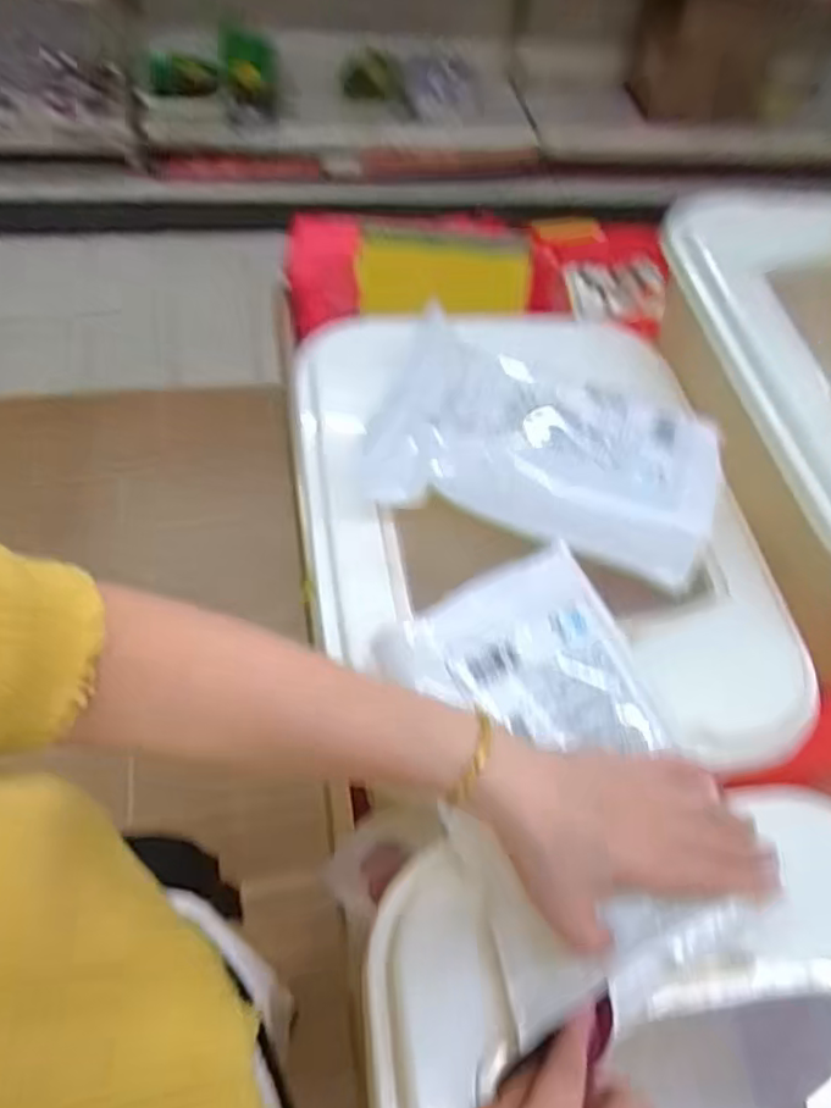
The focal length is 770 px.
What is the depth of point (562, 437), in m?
0.537
